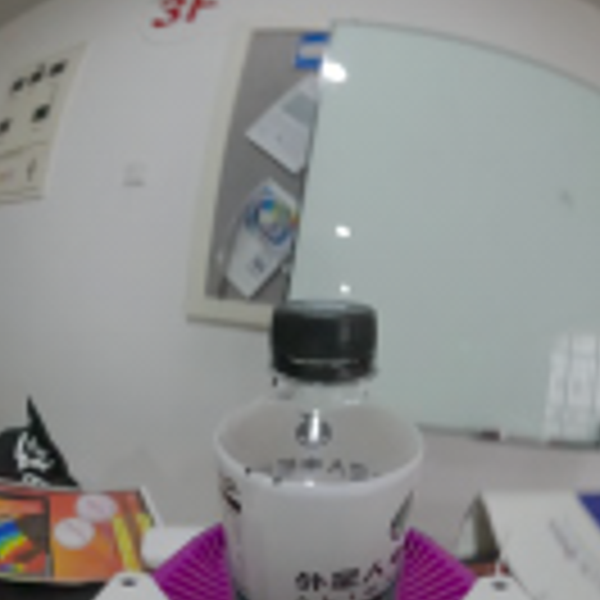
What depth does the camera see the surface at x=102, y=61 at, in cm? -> approx. 124.5 centimetres
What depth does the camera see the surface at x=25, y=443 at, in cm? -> approx. 59.3 centimetres
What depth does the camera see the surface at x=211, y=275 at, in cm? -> approx. 116.4 centimetres
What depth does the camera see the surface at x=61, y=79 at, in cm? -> approx. 126.3 centimetres
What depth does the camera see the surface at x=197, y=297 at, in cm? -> approx. 116.9 centimetres
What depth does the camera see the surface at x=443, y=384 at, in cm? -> approx. 67.6 centimetres
